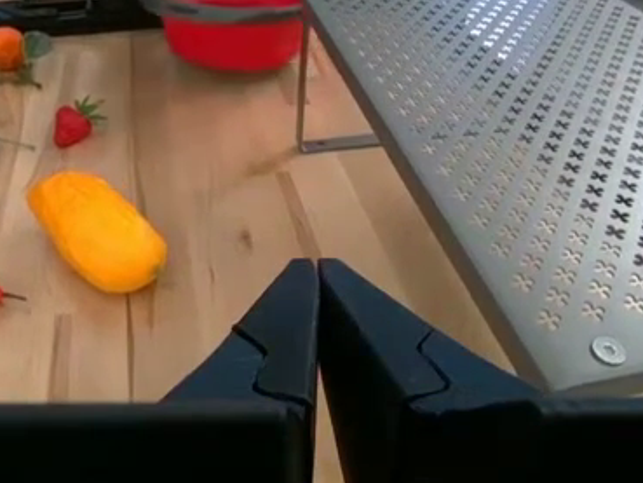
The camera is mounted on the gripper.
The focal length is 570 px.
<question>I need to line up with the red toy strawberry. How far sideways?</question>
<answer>left 17.5 centimetres</answer>
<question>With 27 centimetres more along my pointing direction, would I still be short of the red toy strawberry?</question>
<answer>yes</answer>
